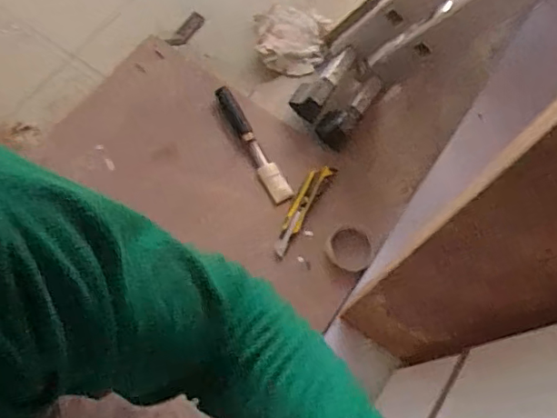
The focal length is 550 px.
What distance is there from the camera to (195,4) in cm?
121.6

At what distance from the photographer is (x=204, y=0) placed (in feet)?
4.007

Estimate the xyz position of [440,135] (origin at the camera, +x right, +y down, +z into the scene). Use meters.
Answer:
(0.307, -0.139, 1.036)

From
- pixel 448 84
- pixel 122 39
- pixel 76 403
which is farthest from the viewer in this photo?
pixel 122 39

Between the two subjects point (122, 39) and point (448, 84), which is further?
point (122, 39)

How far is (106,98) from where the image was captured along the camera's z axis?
1060 mm

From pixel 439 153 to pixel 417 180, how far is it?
0.067m

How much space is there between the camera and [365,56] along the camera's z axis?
103.1cm

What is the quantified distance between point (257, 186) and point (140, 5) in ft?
1.611

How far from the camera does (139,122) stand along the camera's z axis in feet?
3.416

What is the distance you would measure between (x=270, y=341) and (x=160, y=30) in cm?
98.8

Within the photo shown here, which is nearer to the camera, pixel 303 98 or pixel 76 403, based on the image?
pixel 76 403

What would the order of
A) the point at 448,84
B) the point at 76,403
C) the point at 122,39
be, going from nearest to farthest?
the point at 76,403
the point at 448,84
the point at 122,39

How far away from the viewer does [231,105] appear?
3.380 feet

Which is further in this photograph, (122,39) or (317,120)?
(122,39)

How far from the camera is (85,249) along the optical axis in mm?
243

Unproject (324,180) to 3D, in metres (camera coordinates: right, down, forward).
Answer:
(0.086, -0.053, 1.017)

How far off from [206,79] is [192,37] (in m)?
0.119

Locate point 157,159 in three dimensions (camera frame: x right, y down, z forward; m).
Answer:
(-0.222, -0.091, 1.028)

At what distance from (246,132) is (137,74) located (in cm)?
25.2

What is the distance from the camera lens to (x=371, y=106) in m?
1.040

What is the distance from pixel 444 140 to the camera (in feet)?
3.395

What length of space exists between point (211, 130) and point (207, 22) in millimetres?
302
